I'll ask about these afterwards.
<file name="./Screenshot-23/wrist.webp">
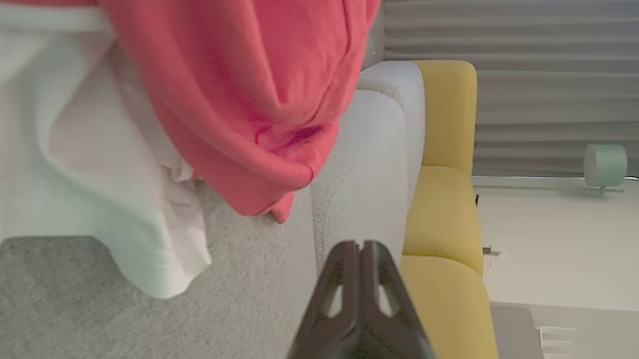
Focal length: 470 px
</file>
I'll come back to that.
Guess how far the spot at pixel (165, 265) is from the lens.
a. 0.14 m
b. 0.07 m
a. 0.14 m

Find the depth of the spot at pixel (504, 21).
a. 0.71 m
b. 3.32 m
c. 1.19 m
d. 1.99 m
b. 3.32 m

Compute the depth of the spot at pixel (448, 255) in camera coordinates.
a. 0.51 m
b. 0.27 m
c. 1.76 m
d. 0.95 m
c. 1.76 m

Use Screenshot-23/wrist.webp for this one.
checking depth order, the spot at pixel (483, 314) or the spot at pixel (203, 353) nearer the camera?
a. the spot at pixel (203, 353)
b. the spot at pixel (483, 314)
a. the spot at pixel (203, 353)

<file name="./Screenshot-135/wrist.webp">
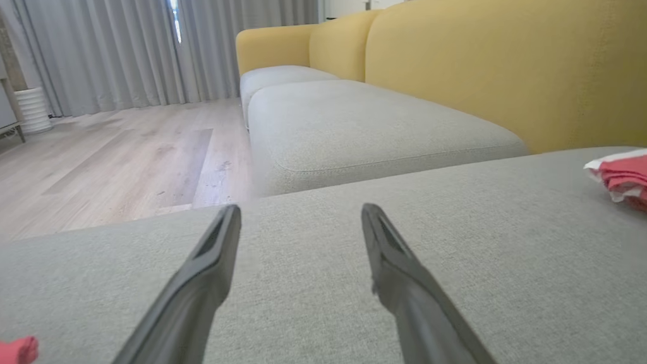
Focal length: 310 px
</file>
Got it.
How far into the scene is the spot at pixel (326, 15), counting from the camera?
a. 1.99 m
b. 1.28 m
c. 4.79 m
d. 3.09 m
d. 3.09 m

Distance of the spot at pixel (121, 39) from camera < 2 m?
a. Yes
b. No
b. No

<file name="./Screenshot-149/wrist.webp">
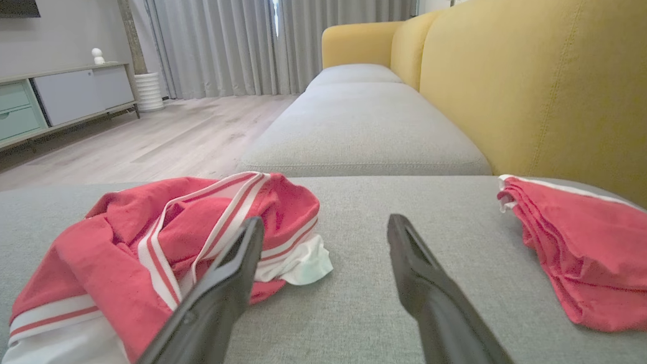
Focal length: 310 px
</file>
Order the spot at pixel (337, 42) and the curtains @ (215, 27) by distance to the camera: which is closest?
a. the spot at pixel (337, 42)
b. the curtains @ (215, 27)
a. the spot at pixel (337, 42)

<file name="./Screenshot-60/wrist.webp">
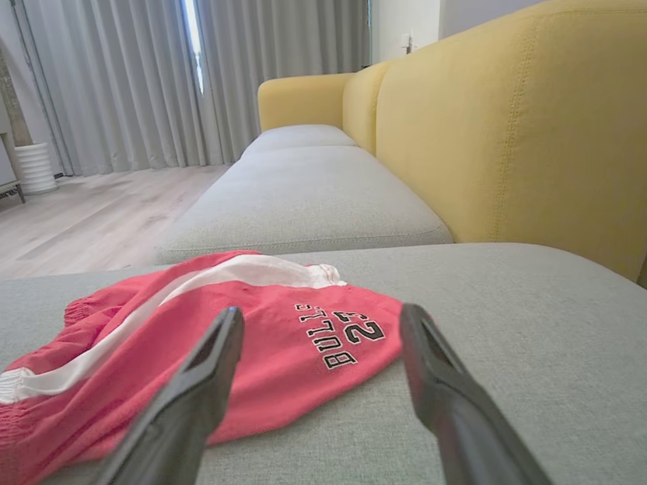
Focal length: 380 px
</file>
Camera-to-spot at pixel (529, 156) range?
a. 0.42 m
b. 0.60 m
b. 0.60 m

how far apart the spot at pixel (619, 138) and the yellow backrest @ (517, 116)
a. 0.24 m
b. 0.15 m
b. 0.15 m

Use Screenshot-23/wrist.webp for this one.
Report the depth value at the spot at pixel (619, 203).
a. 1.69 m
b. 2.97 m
b. 2.97 m

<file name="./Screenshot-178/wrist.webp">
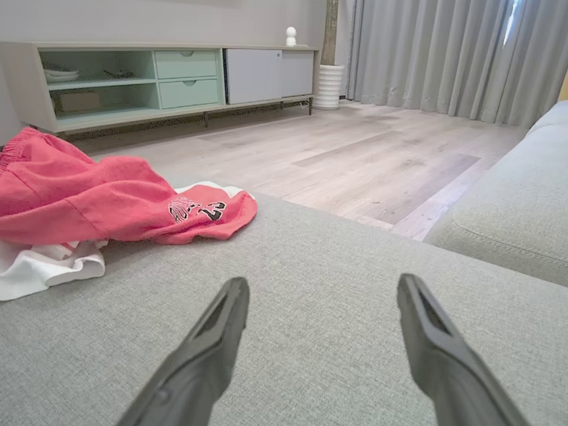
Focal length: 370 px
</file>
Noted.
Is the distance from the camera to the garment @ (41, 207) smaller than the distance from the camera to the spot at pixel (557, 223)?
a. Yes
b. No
a. Yes

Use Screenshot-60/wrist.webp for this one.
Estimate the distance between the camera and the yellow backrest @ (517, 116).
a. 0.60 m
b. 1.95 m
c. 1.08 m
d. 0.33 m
a. 0.60 m

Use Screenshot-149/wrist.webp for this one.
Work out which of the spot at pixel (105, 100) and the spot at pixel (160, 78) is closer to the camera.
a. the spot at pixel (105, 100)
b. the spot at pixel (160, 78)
a. the spot at pixel (105, 100)

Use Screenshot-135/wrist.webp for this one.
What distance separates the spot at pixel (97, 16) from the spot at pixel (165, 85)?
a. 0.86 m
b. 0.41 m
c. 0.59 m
a. 0.86 m

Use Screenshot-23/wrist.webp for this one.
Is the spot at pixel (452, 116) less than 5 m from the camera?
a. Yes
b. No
a. Yes

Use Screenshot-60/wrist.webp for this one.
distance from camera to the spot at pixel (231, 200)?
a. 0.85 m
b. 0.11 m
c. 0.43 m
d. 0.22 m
a. 0.85 m

